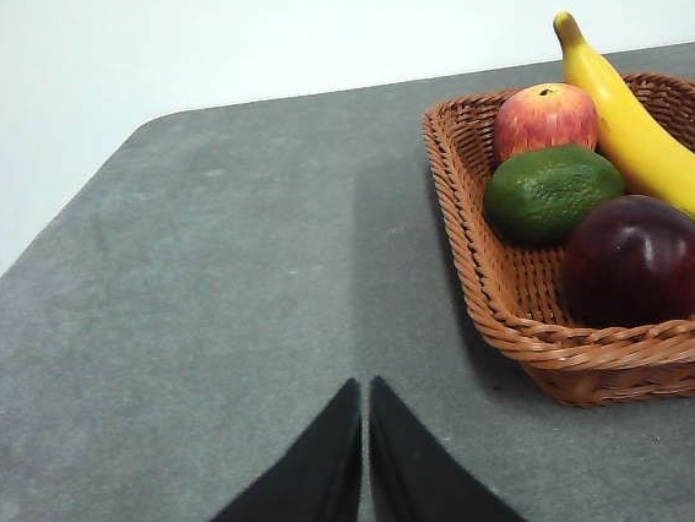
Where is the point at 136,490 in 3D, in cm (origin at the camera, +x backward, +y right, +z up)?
(-24.7, -9.2, -10.0)

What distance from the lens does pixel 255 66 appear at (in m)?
0.684

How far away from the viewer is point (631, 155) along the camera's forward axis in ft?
1.136

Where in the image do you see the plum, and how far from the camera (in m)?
(635,260), 0.236 m

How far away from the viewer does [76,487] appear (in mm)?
253

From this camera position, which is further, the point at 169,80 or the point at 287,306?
the point at 169,80

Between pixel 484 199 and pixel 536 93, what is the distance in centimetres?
9.0

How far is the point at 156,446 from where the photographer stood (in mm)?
266

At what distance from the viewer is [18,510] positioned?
24.7 centimetres

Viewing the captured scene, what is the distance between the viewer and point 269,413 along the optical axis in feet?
0.895

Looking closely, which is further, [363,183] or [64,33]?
[64,33]

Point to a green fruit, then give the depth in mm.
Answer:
(550,191), 309 mm

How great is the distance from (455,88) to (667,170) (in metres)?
0.376

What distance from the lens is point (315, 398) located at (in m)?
0.276

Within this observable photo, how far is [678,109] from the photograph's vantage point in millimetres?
390

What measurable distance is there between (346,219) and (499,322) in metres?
0.224

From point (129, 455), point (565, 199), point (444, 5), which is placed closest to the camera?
point (129, 455)

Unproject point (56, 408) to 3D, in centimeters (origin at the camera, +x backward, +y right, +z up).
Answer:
(-29.6, -15.1, -7.7)

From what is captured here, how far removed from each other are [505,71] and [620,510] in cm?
58.2

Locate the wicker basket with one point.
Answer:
(504, 320)
